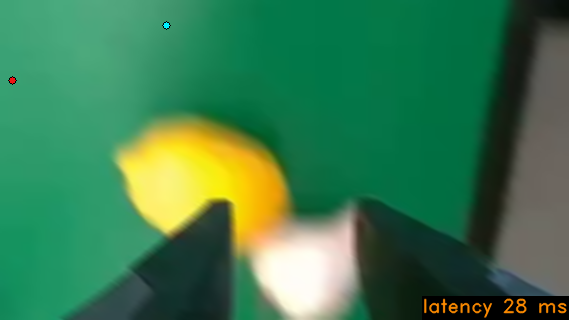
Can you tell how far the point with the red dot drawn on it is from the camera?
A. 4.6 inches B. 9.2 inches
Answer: B. 9.2 inches
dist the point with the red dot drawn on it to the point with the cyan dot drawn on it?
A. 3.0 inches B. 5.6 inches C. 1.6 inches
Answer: A. 3.0 inches
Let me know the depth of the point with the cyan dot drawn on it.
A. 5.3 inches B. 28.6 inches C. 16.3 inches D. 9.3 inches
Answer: D. 9.3 inches
